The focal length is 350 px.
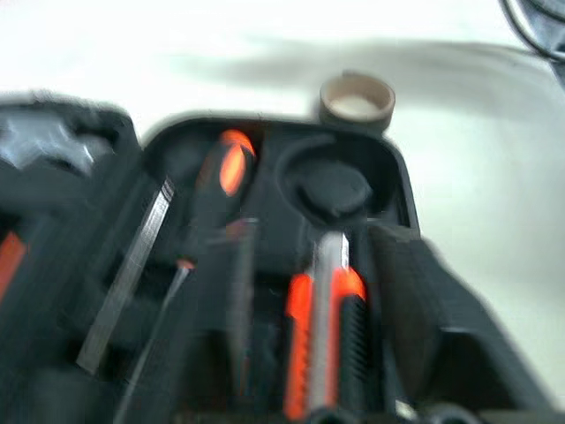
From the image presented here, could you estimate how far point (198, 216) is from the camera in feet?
0.539

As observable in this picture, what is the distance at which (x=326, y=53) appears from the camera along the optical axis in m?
0.293

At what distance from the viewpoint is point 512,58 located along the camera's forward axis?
0.282 m

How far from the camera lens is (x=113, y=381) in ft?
0.401

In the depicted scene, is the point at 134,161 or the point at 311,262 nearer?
the point at 311,262

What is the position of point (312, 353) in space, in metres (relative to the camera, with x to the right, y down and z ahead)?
(0.011, 0.050, 0.124)

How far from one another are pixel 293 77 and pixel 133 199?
0.546 feet

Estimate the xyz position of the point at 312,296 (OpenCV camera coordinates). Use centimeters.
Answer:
(1.3, 3.3, 13.9)

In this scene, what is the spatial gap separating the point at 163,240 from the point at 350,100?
167mm

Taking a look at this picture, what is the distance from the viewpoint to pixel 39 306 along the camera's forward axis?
13.1 centimetres

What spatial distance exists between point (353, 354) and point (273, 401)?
33 mm

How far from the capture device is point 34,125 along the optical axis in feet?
0.674

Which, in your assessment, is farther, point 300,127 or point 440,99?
point 440,99

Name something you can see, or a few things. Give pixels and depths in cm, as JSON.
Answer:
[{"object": "knife", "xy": [323, 339], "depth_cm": 12.6}]

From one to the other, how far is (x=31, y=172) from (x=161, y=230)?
0.080 m

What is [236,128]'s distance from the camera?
0.201m

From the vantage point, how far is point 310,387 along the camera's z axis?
0.120m

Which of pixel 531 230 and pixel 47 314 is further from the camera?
pixel 531 230
